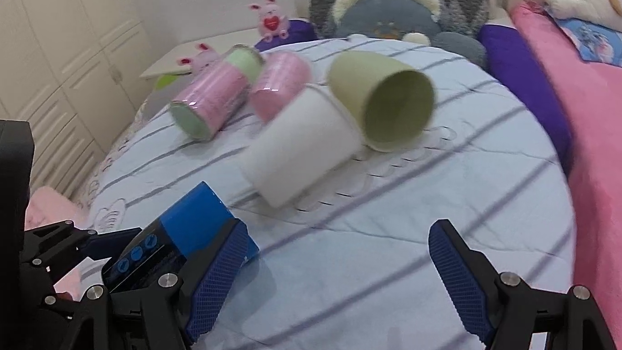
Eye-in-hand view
The camera is separated from the white cup @ [313, 135] by 19.2cm.
End to end, the white cup @ [313, 135] spans about 8.3cm.
Measured point to point, the green cup @ [389, 98] and the white cup @ [313, 135] are 10.3cm apart.
